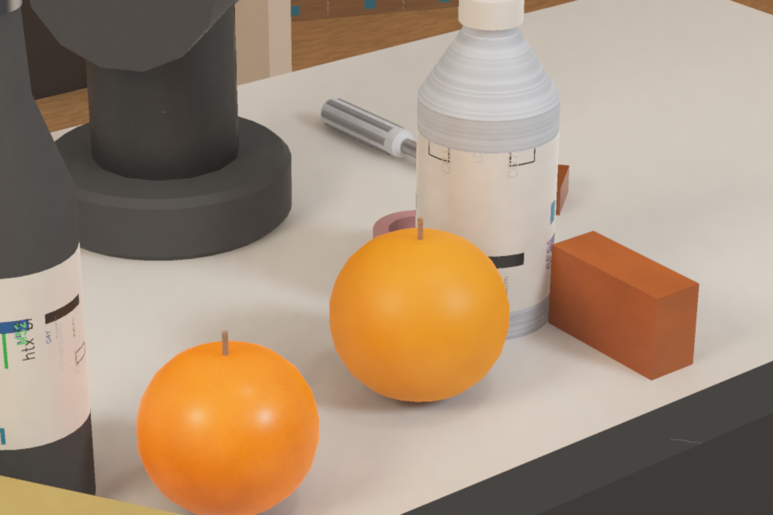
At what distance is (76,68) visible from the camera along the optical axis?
3.508 metres

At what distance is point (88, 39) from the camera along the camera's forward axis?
1.004 meters

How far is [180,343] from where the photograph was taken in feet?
3.148

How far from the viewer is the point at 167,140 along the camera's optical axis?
1.040 meters

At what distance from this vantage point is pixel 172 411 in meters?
0.789

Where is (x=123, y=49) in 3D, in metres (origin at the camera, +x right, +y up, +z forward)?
(-0.131, 0.104, 1.002)

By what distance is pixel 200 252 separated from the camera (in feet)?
3.411

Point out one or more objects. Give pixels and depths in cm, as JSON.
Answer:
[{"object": "bottle", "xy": [493, 153], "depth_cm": 92.0}]

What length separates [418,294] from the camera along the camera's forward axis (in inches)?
34.11

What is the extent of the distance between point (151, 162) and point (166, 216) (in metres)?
0.035

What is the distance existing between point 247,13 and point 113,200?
1816mm

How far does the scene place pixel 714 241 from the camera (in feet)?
3.498

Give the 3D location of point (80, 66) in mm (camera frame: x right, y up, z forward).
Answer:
(-536, 335, 3511)

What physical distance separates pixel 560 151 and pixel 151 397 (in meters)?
0.442

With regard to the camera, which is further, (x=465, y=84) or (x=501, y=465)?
(x=465, y=84)

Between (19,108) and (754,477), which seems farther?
(19,108)

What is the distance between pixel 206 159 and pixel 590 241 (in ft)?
0.711

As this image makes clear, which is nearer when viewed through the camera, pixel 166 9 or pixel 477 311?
pixel 477 311
